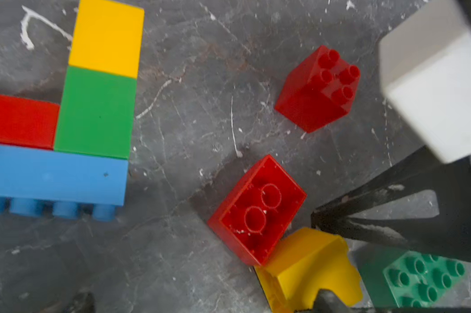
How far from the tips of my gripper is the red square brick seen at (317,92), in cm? 13.2 cm.
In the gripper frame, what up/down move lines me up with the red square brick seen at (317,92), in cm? Up: 3.3 cm.
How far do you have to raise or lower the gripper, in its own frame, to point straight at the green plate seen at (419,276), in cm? Down: 6.6 cm.
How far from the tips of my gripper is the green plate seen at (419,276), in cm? 16.5 cm.
